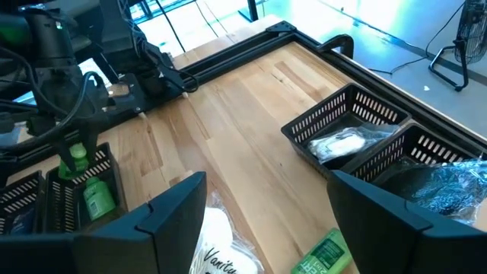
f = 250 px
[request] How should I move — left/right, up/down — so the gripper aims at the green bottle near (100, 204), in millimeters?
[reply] 244 mm left and 179 mm down.
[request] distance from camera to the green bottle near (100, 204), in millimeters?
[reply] Approximately 385 mm.
